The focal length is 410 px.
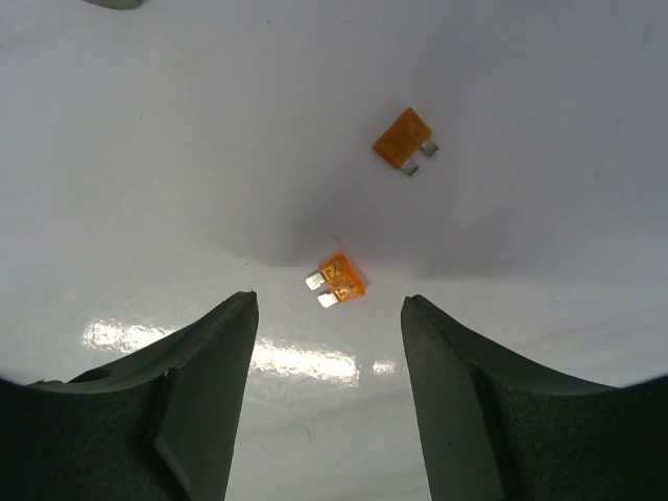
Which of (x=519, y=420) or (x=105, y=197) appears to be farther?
(x=105, y=197)

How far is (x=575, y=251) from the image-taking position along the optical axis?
157 millimetres

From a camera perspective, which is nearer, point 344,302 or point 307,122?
point 307,122

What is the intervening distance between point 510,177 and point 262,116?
94mm

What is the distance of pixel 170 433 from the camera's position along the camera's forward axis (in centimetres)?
7.2

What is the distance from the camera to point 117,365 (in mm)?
81

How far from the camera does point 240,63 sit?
0.144 meters

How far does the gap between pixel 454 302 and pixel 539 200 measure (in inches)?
1.98

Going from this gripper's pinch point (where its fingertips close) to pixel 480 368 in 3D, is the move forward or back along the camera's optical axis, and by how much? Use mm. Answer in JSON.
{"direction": "back", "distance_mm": 69}

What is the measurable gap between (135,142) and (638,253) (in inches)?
7.77

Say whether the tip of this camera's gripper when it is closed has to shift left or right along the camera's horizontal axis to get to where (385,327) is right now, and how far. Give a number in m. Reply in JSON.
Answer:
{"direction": "right", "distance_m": 0.026}

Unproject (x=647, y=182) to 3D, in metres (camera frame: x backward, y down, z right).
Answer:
(-0.148, -0.026, 0.113)

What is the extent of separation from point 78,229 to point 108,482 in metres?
0.138

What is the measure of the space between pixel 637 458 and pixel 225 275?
0.150 metres

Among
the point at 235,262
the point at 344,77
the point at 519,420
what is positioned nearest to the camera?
the point at 519,420

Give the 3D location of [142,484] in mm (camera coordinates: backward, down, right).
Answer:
(-67, 39, -32)

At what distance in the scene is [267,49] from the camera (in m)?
0.143

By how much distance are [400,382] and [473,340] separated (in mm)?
90

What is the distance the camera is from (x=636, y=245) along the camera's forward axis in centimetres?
15.5

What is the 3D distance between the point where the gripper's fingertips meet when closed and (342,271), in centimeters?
2.1

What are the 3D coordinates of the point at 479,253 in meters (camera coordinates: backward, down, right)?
(-0.160, 0.000, 0.056)

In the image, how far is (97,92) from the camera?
0.150 m

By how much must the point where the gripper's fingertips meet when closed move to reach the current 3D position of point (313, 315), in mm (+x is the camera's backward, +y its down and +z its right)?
(-24, 8, -4)

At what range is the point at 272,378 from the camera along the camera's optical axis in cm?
18.3

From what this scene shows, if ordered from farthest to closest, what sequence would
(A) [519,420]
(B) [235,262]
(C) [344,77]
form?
(B) [235,262]
(C) [344,77]
(A) [519,420]

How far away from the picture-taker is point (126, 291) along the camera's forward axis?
17.5 cm

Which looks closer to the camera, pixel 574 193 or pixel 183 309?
pixel 574 193
